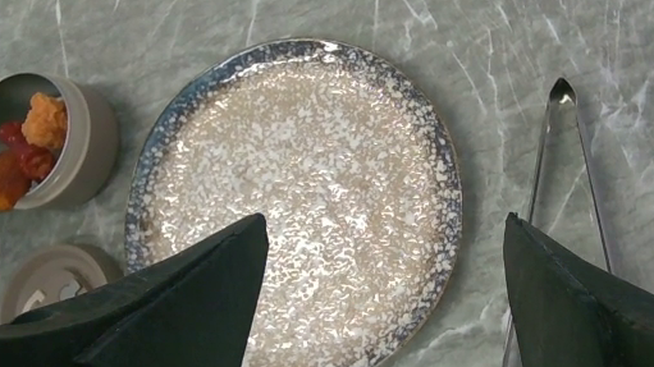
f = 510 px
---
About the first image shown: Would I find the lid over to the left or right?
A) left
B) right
A)
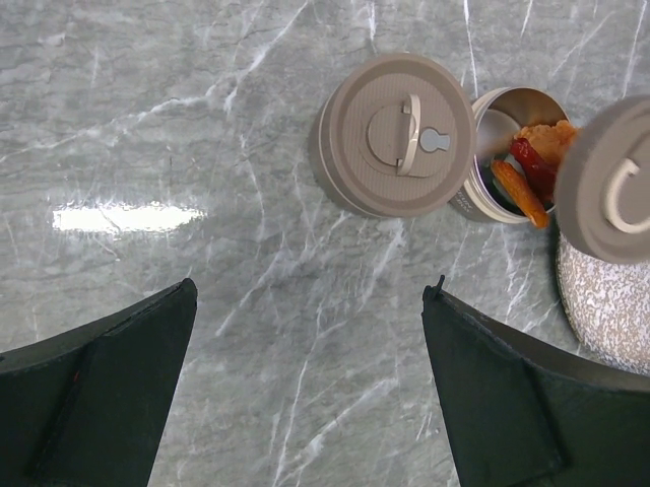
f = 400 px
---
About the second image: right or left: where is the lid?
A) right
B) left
A)
